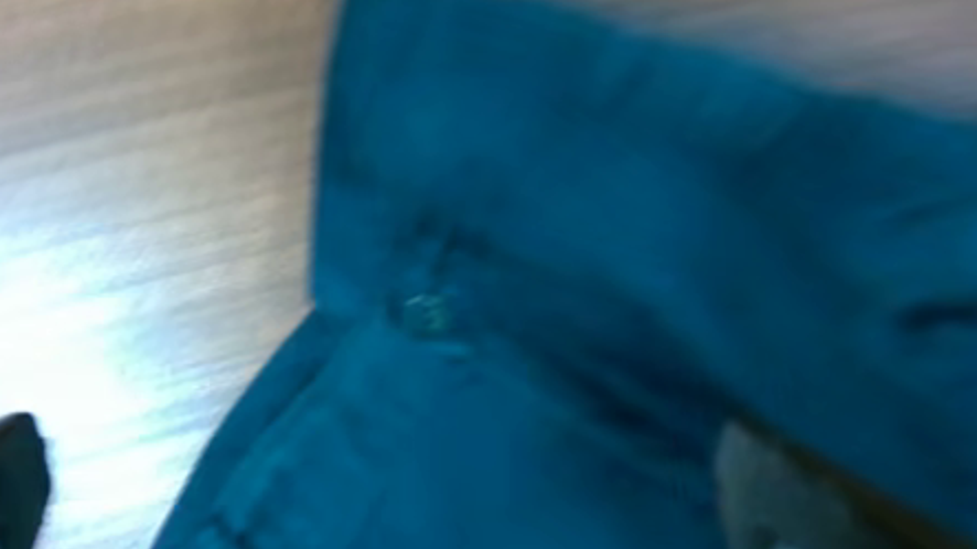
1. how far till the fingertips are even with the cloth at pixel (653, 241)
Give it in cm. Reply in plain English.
Still 19.7 cm.
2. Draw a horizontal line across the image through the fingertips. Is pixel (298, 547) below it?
Yes.
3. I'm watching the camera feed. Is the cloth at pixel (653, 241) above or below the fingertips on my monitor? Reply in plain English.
The cloth at pixel (653, 241) appears above the fingertips in the camera image.
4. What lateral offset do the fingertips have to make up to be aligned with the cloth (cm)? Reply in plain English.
Looks like 11.5 cm right.
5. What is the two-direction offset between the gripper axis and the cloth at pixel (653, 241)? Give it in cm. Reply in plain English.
It's 11.5 cm right and 7.9 cm down in the gripper's frame.
